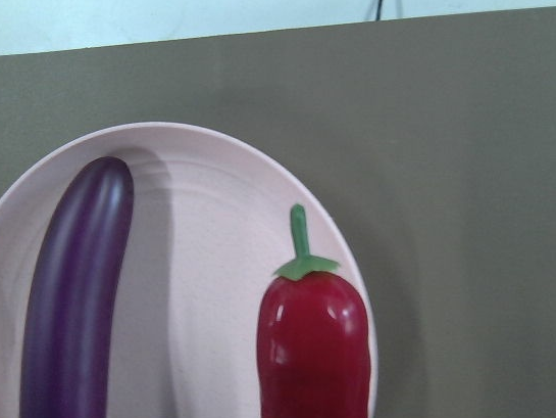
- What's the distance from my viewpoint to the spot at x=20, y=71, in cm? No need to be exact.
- About 33 centimeters.
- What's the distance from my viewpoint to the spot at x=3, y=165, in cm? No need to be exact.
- About 32 centimeters.
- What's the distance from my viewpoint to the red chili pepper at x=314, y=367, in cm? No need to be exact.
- About 12 centimeters.
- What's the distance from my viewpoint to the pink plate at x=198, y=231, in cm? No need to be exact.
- About 28 centimeters.
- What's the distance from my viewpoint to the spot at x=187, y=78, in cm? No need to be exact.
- About 30 centimeters.
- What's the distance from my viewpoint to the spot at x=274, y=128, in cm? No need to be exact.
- About 29 centimeters.
